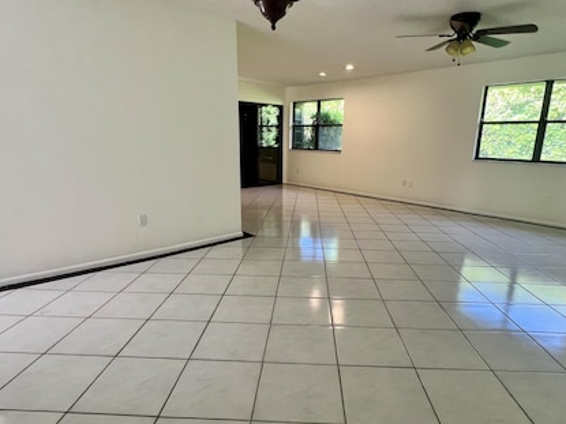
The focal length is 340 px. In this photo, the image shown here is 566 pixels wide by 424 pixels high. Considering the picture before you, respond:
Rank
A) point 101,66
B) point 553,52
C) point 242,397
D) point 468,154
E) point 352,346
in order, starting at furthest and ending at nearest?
point 468,154 > point 553,52 > point 101,66 > point 352,346 > point 242,397

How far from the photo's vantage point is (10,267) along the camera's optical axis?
285 centimetres

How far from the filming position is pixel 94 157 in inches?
123

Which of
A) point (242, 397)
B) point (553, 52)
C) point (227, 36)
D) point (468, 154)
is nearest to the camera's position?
point (242, 397)

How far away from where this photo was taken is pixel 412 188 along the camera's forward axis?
21.6ft

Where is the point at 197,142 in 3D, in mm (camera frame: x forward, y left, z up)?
(3699, 892, 716)

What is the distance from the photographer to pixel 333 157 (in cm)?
791

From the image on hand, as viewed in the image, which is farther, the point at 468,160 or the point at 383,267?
the point at 468,160

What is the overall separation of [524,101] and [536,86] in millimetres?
235

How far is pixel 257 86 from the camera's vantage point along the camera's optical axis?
819cm

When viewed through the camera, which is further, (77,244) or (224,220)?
(224,220)

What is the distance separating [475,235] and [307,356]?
11.9 ft

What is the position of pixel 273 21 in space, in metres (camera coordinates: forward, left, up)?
(1.95, 0.05, 1.03)

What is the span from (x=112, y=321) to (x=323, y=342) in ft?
4.67

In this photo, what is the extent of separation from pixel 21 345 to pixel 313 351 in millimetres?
1732

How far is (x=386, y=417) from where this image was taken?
147 cm

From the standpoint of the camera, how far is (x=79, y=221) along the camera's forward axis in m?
3.12

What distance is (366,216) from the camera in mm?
5576

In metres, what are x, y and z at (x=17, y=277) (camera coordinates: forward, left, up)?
(2.88, 2.18, -0.55)

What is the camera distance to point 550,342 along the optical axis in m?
2.05

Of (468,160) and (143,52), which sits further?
(468,160)

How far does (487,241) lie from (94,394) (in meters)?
4.37

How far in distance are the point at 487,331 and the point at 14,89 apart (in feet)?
12.5
